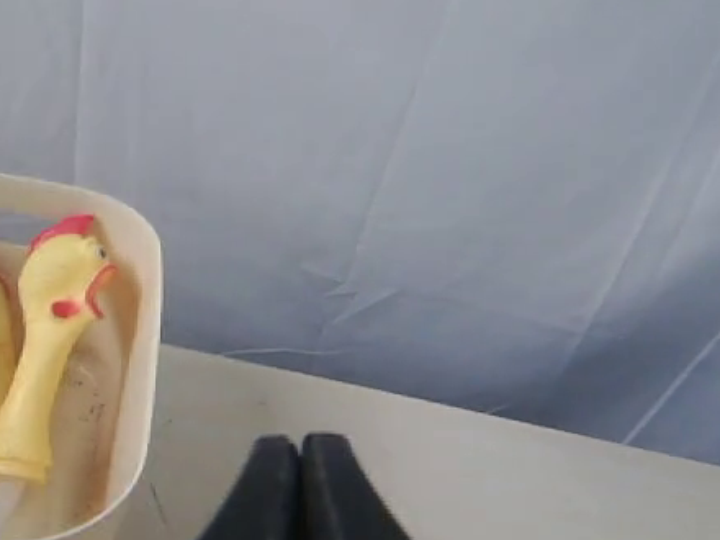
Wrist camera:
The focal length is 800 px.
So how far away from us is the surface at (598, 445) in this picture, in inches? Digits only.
26.9
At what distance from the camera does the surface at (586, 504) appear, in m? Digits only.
0.628
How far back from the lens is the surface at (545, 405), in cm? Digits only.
82.6
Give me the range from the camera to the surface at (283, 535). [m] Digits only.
0.087
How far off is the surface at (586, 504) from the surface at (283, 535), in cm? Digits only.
58.9
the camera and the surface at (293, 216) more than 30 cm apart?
Yep.
